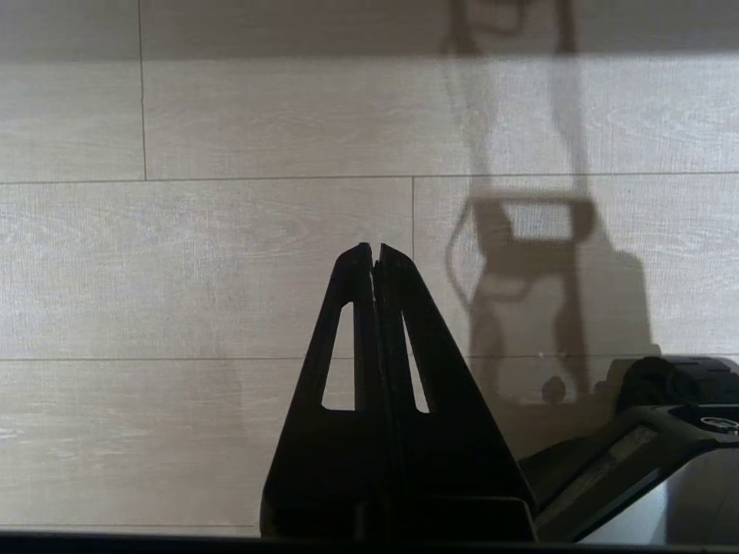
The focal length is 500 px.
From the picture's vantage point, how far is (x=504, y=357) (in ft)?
1.855

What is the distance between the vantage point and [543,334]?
1.855 ft

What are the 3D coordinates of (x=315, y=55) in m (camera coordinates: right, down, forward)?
(-0.057, -0.232, 0.524)

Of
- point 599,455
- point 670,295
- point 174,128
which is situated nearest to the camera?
point 599,455

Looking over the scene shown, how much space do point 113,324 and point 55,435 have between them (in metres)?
0.152

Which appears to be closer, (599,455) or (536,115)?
(599,455)

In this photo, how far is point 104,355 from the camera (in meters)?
0.542

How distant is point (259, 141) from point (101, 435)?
379mm

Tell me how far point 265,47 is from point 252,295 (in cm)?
26.4

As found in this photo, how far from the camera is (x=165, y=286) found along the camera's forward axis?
538 mm

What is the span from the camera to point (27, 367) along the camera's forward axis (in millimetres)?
539

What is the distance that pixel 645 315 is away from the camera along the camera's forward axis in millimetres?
569

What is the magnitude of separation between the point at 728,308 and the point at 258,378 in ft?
1.707

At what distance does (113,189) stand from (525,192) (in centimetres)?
44.5

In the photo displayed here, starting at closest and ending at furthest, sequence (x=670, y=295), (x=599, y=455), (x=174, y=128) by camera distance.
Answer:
(x=599, y=455)
(x=174, y=128)
(x=670, y=295)

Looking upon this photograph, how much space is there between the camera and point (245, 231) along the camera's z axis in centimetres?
53.7

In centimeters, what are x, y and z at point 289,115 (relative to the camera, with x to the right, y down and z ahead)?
(-8.6, -17.2, 52.9)

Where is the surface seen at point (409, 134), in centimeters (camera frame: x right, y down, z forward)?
(4.2, -15.1, 53.8)

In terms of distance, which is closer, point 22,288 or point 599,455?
point 599,455

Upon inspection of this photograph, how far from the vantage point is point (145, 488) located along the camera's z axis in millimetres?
557

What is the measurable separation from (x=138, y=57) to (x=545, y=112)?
43.4cm

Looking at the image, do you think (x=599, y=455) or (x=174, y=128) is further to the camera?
(x=174, y=128)

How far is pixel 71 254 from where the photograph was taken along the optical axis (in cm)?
52.9
